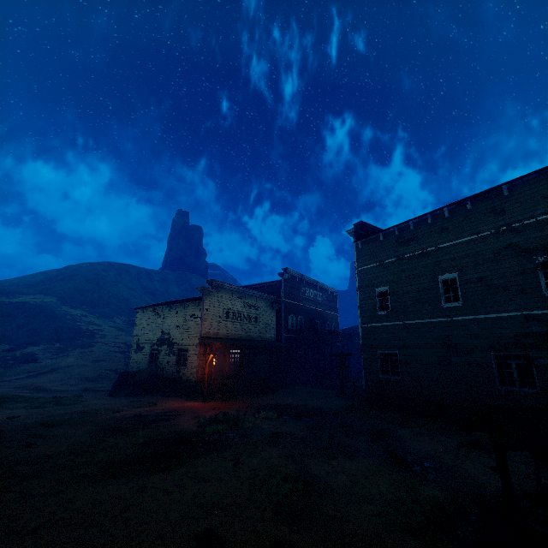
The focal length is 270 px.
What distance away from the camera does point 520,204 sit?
12586mm

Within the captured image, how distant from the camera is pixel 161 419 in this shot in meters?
13.3

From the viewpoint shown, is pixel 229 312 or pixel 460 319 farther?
pixel 229 312

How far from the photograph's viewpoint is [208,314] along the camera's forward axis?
2230cm

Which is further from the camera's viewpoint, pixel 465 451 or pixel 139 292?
pixel 139 292

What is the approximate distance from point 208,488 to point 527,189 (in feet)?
55.5

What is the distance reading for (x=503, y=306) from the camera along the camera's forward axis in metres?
12.5

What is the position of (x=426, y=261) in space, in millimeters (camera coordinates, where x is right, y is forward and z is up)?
(8772, 15727, 713)

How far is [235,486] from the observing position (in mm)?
6660

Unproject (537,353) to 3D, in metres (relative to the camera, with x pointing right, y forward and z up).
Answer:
(10.86, 11.30, -3.27)

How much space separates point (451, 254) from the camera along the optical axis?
14.7m

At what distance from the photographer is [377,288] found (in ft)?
59.6

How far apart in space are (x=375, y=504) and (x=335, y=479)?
1.31 meters

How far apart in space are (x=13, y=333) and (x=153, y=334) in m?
30.2

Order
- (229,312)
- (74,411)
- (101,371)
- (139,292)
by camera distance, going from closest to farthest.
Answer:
(74,411), (229,312), (101,371), (139,292)

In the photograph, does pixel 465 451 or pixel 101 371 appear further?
pixel 101 371

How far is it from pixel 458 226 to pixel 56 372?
3680 cm

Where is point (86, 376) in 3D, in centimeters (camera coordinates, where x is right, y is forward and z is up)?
(-1885, 2761, -1031)

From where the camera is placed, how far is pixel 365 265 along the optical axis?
19.3 m

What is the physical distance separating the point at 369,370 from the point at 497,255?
9.55 meters

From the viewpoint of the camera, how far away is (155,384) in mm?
20906

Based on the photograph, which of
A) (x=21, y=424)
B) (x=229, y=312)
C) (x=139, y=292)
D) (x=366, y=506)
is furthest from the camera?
(x=139, y=292)

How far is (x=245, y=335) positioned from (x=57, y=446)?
665 inches
